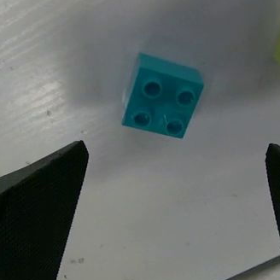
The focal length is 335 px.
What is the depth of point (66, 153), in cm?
12.8
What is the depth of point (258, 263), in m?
0.249
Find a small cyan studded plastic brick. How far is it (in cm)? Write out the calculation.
Position in the image: (163, 96)
Edge pixels: (156, 132), (172, 62)
Size in pixels = sqrt((172 - 156)^2 + (132 - 62)^2) = 72 px
Real size ≈ 3.5 cm
Distance = focal length * real size / size in pixels = 335 * 3.5 / 72 = 16.3 cm
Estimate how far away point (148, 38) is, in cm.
16.0
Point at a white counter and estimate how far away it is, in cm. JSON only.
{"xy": [43, 4], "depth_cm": 14.6}
